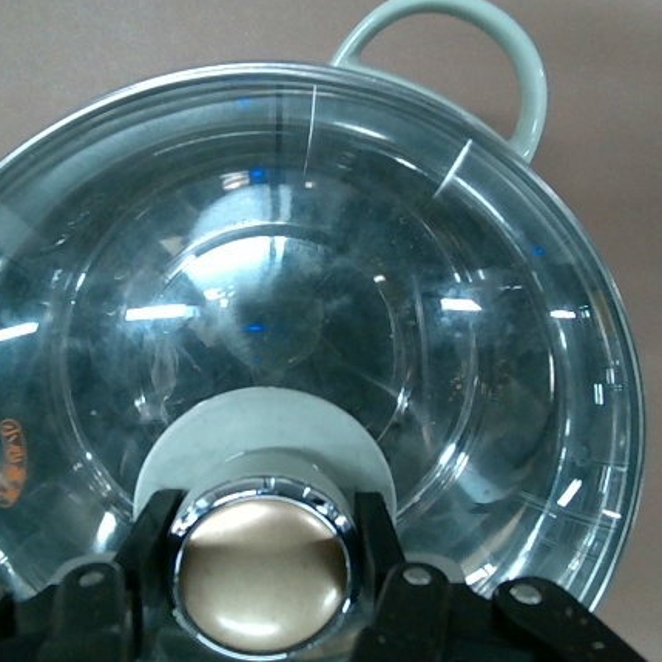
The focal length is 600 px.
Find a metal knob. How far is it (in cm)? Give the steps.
Location: (264, 577)
Opposite edges: (204, 632), (320, 515)
Span in the image = √((320 - 204)² + (632 - 515)²) = 165 px
Physical span ≈ 3.8 cm
Depth = focal length · physical span / span in the image = 600 · 3.8 / 165 = 13.8 cm
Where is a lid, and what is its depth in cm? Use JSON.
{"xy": [270, 275], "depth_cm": 21.6}
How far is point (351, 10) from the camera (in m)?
0.295
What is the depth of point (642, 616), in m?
0.374
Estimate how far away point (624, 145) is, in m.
0.317
